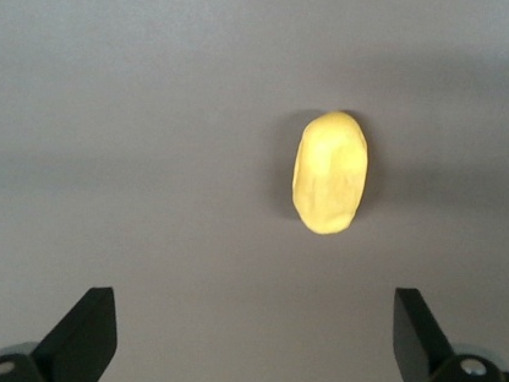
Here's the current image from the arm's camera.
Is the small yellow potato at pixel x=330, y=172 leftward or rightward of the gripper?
right
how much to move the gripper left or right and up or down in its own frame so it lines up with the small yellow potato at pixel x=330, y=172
right by 4.1 cm / up by 2.6 cm
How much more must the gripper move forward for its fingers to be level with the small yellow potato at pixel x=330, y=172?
around 16.3 cm
